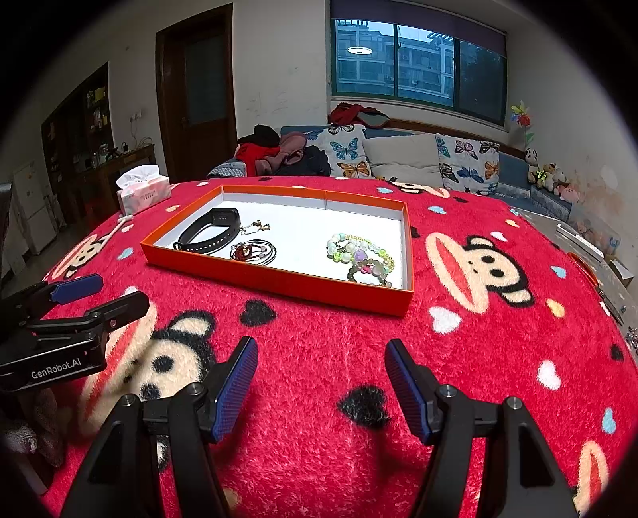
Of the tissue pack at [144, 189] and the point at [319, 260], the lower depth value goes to the point at [319, 260].
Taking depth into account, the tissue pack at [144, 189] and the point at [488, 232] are 66 centimetres apart.
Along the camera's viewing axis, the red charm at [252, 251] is 27 centimetres out.
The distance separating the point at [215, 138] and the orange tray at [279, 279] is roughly 248 centimetres.
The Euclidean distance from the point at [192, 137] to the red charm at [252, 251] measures 257 centimetres.
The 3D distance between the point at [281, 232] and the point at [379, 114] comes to 196 centimetres.
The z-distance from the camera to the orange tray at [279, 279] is 21 centimetres.
